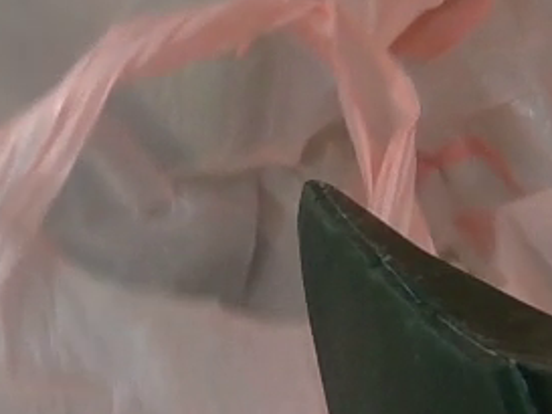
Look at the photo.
**Question:** What is the true 3D distance from the spot at pixel (346, 271) to the spot at pixel (330, 338)?
**Answer:** 0.7 inches

**Question:** Measure the spot at pixel (391, 275) to the spot at pixel (433, 412), straight line.
**Answer:** 0.8 inches

**Question:** farther from camera: the spot at pixel (447, 309) or the spot at pixel (346, 271)?
**Answer:** the spot at pixel (346, 271)

**Question:** What is the distance between the camera and the spot at pixel (330, 338)?
**Answer:** 5.3 inches

